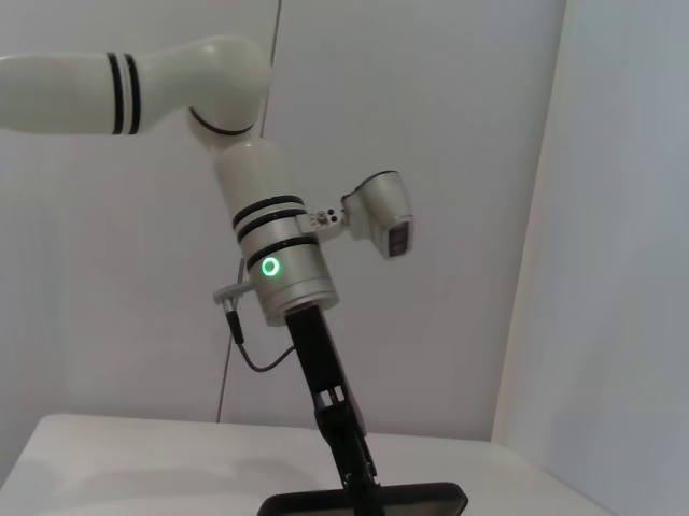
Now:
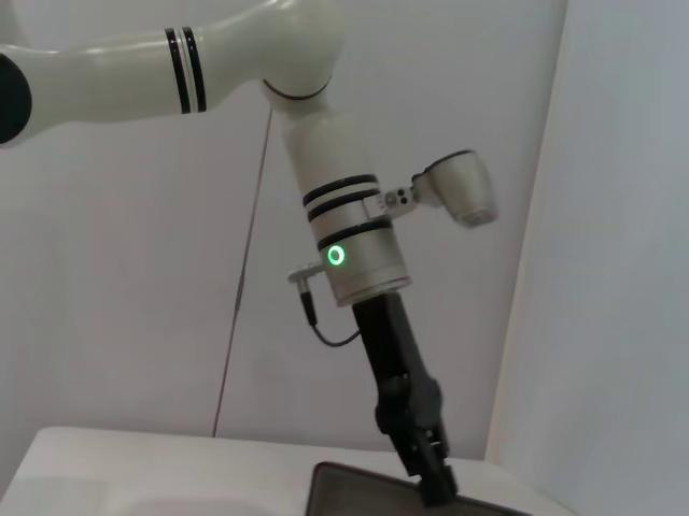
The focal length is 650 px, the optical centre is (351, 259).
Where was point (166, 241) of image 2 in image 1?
[164, 226]
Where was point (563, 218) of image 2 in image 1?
[569, 197]
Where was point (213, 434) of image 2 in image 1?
[217, 419]
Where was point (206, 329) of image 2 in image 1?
[207, 314]
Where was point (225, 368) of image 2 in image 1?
[227, 352]
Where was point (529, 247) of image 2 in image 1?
[534, 227]
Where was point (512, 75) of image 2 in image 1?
[517, 50]
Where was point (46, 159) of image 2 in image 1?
[41, 144]
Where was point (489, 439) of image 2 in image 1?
[495, 420]
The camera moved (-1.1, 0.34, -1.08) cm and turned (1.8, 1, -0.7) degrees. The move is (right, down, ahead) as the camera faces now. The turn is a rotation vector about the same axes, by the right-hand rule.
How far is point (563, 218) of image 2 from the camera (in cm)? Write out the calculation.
Same point in image 1: (569, 197)
Lens distortion: small
Without the rotation = (569, 197) rotated by (-1.8, -1, 0.7) degrees = (557, 220)
Shift in x = 557 - 563 = -6 px, too small to triangulate
Depth by eye: about 80.6 cm
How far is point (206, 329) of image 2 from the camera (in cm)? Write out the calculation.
Same point in image 1: (207, 314)
Lens distortion: small
Without the rotation = (207, 314) rotated by (-1.8, -1, 0.7) degrees = (194, 333)
Shift in x = 194 - 206 = -12 px
Pixels from centre = 194 - 351 = -157 px
Depth = (focal length * move right - pixels from centre * move ahead) / shift = (650 * (-1.1) - (-157) * (-1.08)) / (-12) = (-715 - 169.56) / (-12) = -884.56 / (-12) = 73.7 cm
